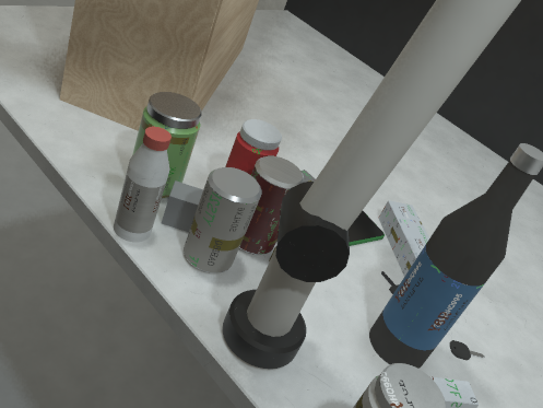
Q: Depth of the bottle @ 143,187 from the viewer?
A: about 0.68m
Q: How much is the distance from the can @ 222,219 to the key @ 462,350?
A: about 0.37m
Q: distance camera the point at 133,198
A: about 0.69m
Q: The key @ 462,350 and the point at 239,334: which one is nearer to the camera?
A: the point at 239,334
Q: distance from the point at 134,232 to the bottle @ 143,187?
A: about 0.07m
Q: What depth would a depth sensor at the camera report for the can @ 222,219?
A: about 0.68m
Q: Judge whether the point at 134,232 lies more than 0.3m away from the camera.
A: yes
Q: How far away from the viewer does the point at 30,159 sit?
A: about 2.18m
